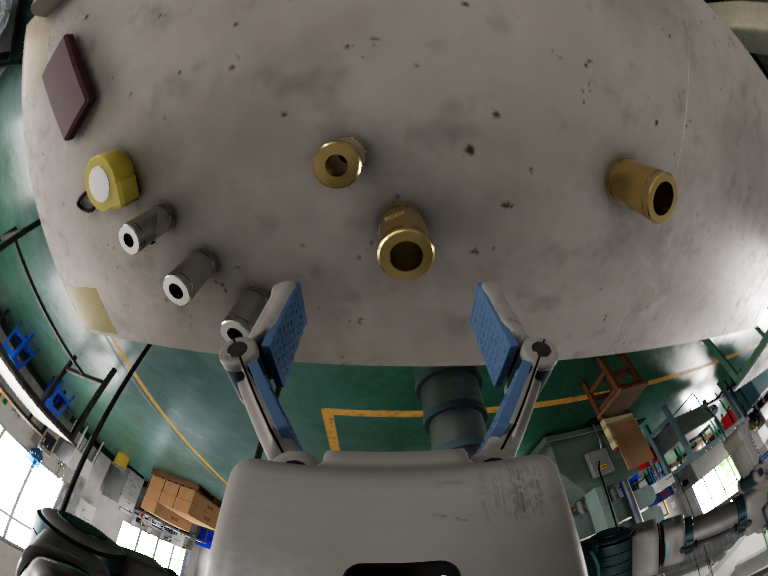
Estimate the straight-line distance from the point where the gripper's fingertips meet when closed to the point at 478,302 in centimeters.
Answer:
4.2

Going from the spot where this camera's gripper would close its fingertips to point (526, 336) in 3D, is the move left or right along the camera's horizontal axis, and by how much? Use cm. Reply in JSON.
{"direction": "right", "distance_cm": 5.2}

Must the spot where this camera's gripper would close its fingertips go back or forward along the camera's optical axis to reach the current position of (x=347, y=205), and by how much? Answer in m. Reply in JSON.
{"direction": "forward", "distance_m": 0.134}

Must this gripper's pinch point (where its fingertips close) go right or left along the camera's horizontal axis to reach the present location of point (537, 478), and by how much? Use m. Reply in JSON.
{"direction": "right", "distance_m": 0.028}

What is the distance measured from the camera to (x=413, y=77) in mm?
206

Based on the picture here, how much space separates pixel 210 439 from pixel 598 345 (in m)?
2.975

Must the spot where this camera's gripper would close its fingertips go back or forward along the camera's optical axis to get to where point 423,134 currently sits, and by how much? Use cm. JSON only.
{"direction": "forward", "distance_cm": 9.8}

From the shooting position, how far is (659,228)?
0.270m

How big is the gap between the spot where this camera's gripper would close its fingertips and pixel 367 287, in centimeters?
18.5

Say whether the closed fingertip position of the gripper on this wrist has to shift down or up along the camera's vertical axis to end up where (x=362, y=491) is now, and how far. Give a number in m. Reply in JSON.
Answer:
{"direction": "down", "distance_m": 0.027}

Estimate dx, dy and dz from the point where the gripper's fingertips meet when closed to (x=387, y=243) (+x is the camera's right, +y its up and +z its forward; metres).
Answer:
(0.000, 0.043, 0.080)

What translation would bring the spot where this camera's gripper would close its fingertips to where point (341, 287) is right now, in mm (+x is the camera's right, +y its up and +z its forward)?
(-49, 11, 184)

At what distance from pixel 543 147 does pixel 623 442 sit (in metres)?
1.972

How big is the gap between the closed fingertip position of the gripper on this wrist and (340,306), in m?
0.205

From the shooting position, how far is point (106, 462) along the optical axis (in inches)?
122.29

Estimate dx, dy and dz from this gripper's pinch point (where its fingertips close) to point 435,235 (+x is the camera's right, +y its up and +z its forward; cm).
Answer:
(4.9, 6.3, 15.1)

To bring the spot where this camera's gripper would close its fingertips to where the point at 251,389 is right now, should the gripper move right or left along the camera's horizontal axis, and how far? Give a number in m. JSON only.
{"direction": "left", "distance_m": 0.043}

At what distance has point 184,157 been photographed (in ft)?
0.767

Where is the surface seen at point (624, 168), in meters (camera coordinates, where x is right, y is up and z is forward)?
(0.249, 0.124, 0.214)

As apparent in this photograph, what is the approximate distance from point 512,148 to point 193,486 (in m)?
5.253
